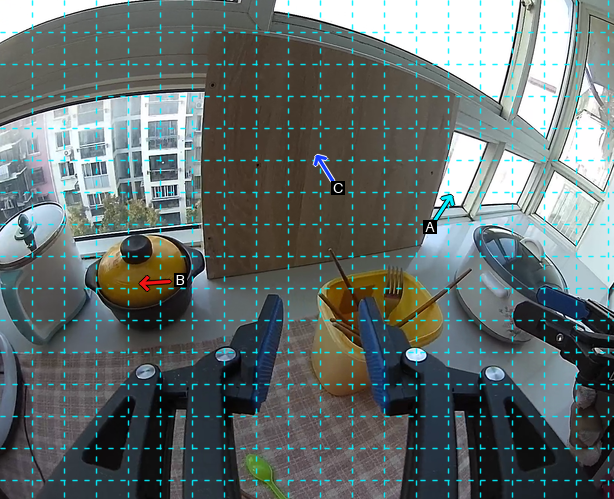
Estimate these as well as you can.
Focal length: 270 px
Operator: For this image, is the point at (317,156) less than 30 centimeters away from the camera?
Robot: Nope
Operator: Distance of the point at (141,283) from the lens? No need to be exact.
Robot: Approx. 32 centimeters
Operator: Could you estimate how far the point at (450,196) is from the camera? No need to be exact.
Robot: Approx. 89 centimeters
